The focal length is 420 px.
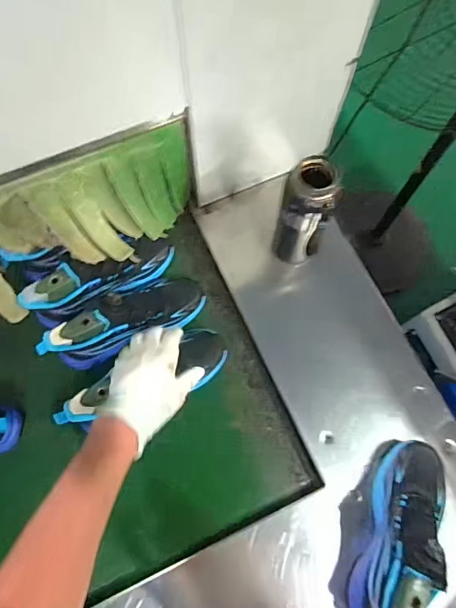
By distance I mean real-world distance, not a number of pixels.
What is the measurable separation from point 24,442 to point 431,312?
0.789m

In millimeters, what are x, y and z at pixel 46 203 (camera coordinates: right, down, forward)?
(-271, -151, 626)

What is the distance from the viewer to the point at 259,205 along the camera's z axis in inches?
32.64

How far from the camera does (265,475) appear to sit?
704mm

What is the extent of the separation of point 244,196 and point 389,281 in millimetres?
847

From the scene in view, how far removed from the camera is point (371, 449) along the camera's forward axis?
69.8cm

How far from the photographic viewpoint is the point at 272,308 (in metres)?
0.785

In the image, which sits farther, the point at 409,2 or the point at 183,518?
the point at 409,2

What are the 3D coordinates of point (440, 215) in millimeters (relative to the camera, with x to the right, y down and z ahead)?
(624, -261, 1251)

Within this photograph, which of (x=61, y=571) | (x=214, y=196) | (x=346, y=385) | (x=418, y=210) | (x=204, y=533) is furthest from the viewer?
(x=418, y=210)

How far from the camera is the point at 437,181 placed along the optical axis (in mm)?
1226

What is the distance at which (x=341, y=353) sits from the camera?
2.485ft

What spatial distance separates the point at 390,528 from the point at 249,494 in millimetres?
213

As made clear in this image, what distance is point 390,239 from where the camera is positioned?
4.725 feet

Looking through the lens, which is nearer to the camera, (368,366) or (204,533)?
(204,533)

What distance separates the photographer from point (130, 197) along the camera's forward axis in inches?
27.39

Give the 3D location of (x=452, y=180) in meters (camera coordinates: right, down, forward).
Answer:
(0.625, -0.344, 1.184)

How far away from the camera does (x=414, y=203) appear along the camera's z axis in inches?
51.74

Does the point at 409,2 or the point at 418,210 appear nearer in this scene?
the point at 409,2

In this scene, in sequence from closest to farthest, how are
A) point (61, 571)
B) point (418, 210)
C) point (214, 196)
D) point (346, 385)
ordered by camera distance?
point (61, 571)
point (346, 385)
point (214, 196)
point (418, 210)

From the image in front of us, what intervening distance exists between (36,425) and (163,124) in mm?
539

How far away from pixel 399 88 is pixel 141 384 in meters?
0.785

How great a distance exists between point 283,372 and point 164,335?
0.287m
